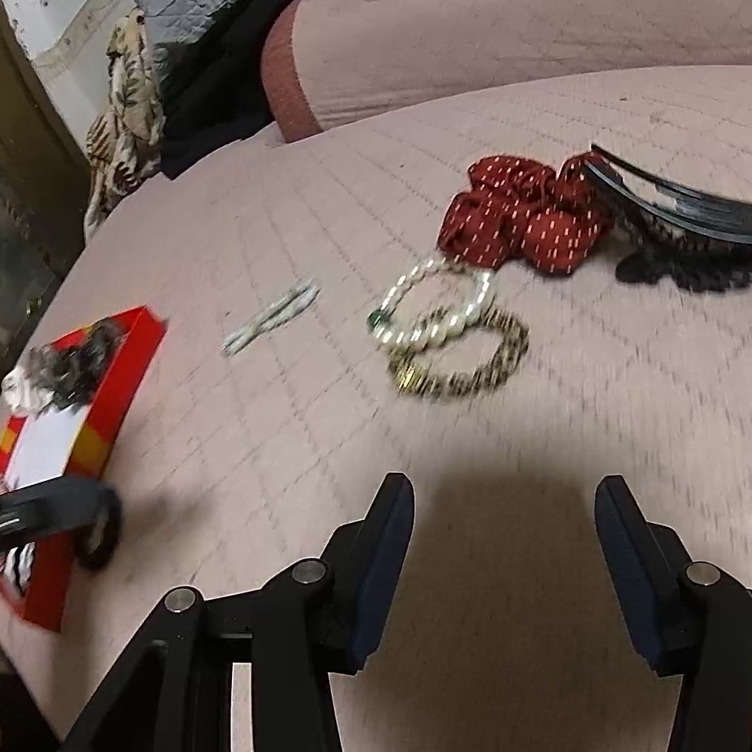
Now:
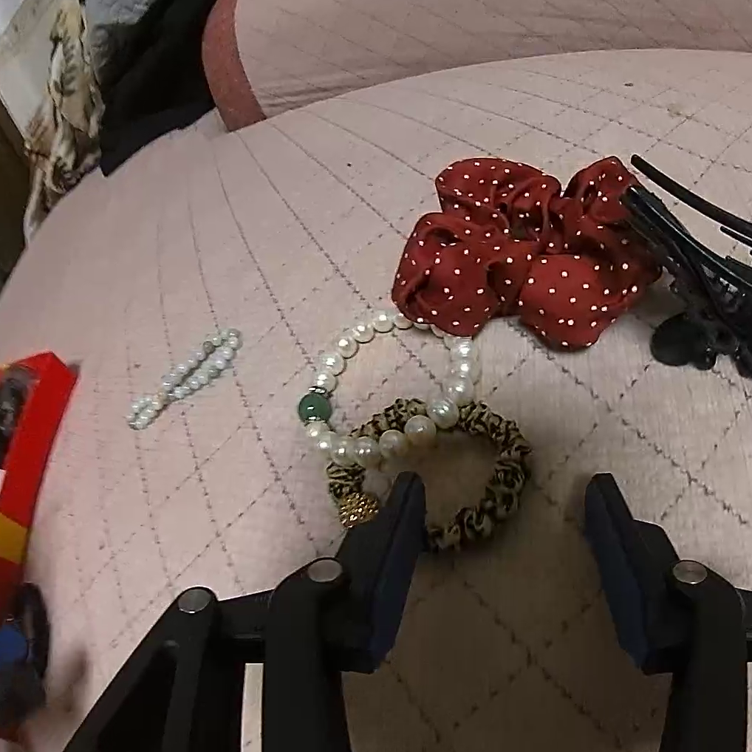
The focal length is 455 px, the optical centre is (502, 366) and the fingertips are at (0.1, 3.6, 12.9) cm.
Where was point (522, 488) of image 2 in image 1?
[521, 354]
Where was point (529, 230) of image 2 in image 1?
[532, 201]
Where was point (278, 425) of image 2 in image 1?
[351, 336]
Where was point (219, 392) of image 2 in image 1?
[302, 321]
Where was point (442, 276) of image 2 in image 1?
[471, 228]
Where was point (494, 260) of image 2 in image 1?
[504, 214]
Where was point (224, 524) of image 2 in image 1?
[302, 406]
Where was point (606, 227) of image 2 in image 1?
[580, 195]
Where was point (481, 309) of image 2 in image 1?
[496, 249]
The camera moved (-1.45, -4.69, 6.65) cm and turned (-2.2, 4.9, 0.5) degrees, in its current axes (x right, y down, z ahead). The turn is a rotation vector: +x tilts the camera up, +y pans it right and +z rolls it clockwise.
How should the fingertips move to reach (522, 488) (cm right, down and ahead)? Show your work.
In image 1: (521, 354)
Lens distortion: small
Corrected for the turn = (521, 354) rotated by (2.2, -4.9, -0.5) degrees = (482, 336)
Shift in y = 336 - 488 = -152 px
Pixels from centre = 336 - 366 = -30 px
Depth = (focal length · move down - pixels from centre · move ahead) / shift = (455 · (-4.69) - (-30) · 6.65) / (-152) = (-2133.95 - (-199.5)) / (-152) = -1934.45 / (-152) = 12.7 cm
Right of the camera = (x - centre x) · depth / focal length = (522 - 502) · 12.7 / 455 = 0.6 cm
Down from the camera = (y - centre y) · depth / focal length = (488 - 366) · 12.7 / 455 = 3.4 cm
Offset = (right, down, depth) - fingertips = (0.6, 3.4, 12.7) - (0.1, 3.6, 12.9) = (0.5, -0.2, -0.2) cm
If I closed now, would that point be between the fingertips? yes
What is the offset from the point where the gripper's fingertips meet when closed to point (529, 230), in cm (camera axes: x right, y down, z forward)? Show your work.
In image 1: (532, 201)
Lens distortion: too large to triangulate
Estimated depth ≈ 16.3 cm
Right of the camera = (x - centre x) · depth / focal length = (529 - 502) · 16.3 / 455 = 1.0 cm
Down from the camera = (y - centre y) · depth / focal length = (230 - 366) · 16.3 / 455 = -4.9 cm
Offset = (right, down, depth) - fingertips = (1.0, -4.9, 16.3) - (0.1, 3.6, 12.9) = (0.9, -8.5, 3.4) cm
If I closed now, would that point be between the fingertips? no
